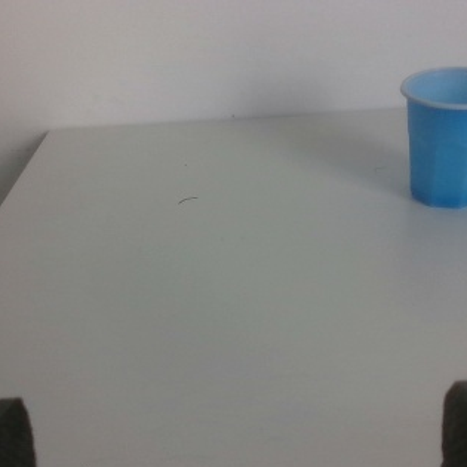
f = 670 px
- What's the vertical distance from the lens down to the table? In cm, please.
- The camera is at 22.4 cm.
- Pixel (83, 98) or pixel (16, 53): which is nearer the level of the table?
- It's pixel (83, 98).
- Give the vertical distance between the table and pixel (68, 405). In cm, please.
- It's 0.0 cm up.
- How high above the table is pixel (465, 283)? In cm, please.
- Its height is 0.0 cm.
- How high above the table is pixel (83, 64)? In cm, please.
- It's 5.9 cm up.
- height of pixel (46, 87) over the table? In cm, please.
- It's 4.1 cm up.
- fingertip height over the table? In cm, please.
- The tips are 13.5 cm up.
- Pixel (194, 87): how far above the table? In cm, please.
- Its height is 3.2 cm.
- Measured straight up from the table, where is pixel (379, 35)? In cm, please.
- Its height is 6.8 cm.
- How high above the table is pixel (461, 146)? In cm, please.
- Its height is 4.8 cm.
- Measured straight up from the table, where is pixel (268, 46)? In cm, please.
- It's 6.5 cm up.
